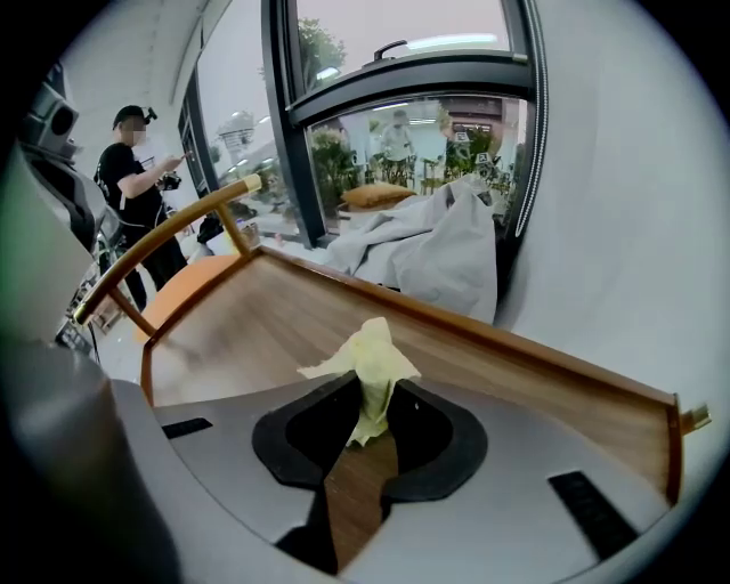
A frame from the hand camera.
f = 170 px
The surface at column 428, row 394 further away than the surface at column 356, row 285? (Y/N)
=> N
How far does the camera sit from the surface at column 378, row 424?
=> 9.9 centimetres
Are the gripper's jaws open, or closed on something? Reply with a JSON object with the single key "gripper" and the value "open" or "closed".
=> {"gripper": "closed"}
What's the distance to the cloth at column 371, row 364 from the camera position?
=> 9.9 centimetres
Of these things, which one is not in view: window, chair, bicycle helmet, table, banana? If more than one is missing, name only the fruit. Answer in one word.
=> Banana
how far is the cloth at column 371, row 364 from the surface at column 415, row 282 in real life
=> 24.8 centimetres
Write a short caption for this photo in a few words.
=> Robot gripper holding a yellow cloth over a wooden table
